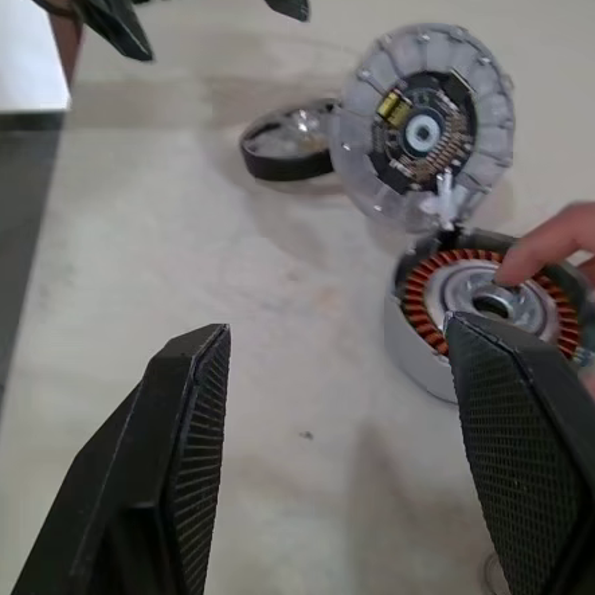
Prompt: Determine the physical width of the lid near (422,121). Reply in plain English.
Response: About 84 mm across.

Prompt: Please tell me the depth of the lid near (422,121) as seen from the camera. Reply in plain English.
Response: The depth is 249 mm.

